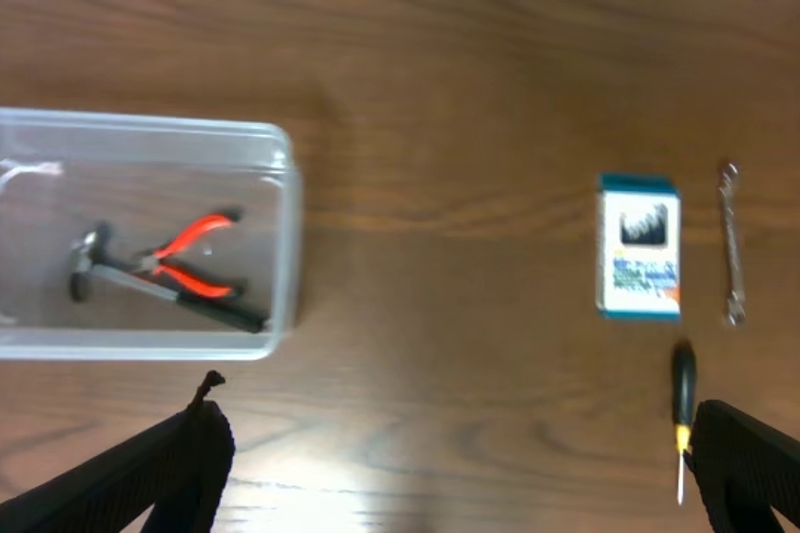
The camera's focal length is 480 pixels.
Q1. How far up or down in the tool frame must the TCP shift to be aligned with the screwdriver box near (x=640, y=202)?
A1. Down 7.1 cm.

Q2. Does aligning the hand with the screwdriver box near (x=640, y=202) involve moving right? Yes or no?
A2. Yes.

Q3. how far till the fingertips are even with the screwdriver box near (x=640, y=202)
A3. Around 39.0 cm.

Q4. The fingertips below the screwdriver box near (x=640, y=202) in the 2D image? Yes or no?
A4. Yes.

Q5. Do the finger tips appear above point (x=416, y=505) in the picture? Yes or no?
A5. Yes.

